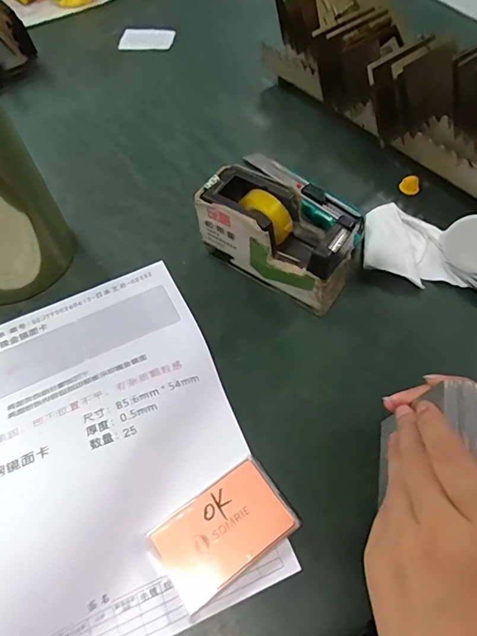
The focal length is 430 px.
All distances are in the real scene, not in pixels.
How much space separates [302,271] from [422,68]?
257 millimetres

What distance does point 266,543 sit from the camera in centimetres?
29.0

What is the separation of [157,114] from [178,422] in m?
0.41

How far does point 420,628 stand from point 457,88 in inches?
17.53

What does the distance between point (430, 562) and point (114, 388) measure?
23.9cm

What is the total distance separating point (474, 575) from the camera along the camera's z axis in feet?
0.59

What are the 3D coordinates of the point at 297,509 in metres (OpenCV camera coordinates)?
(0.042, 0.138, 0.307)

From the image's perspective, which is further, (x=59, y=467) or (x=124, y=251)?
(x=124, y=251)

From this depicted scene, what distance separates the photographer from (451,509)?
0.20 metres

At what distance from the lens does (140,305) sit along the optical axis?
39.4 centimetres

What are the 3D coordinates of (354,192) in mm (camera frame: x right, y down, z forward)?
(125, -135, 461)

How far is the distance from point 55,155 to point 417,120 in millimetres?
411

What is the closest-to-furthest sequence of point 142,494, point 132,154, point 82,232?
1. point 142,494
2. point 82,232
3. point 132,154

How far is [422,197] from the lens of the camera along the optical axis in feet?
1.61

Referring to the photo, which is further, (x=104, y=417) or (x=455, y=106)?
(x=455, y=106)

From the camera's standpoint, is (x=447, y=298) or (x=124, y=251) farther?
(x=124, y=251)

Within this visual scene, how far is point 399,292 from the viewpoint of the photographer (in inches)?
15.57

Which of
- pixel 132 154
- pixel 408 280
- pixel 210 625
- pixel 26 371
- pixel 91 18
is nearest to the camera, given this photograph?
pixel 210 625

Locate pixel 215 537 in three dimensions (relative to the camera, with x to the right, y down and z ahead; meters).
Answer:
(-0.015, 0.148, 0.289)

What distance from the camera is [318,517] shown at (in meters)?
0.30

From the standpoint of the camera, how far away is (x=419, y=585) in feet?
0.62

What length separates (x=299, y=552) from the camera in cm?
29.4

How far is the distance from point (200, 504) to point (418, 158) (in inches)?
15.84
